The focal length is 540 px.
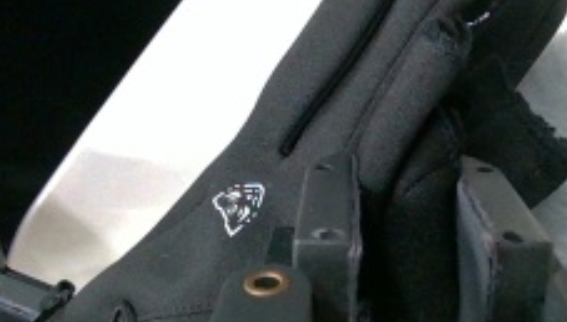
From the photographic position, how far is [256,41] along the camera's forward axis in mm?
227

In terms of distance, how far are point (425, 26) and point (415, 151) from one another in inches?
0.85

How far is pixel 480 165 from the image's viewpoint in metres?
0.09

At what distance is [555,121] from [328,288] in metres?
0.09

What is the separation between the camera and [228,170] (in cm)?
15.0

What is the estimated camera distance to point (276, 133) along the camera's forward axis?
0.13 metres

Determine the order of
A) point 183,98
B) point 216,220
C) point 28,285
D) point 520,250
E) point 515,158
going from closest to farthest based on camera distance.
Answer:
1. point 520,250
2. point 515,158
3. point 216,220
4. point 28,285
5. point 183,98

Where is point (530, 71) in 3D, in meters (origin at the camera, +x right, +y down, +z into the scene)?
(0.066, -0.024, 0.139)

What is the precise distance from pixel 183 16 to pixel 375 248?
0.491 ft

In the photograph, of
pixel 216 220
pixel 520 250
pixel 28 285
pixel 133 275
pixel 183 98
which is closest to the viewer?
pixel 520 250

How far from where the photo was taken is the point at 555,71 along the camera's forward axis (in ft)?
0.44

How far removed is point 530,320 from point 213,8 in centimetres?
17.7

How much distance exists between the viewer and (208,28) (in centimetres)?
21.9

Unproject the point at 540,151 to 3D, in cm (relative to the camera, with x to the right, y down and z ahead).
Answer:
(5.1, -0.2, 10.4)

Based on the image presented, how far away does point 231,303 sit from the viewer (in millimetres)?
68

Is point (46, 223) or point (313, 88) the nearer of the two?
point (313, 88)

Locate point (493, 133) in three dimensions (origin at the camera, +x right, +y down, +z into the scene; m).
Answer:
(0.043, -0.006, 0.107)

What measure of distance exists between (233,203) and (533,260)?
3.50 inches

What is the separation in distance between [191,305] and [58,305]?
6.5 centimetres

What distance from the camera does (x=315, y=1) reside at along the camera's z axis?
0.730 ft

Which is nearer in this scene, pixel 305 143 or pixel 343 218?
pixel 343 218

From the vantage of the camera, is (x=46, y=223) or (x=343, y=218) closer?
(x=343, y=218)

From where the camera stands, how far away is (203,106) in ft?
0.79
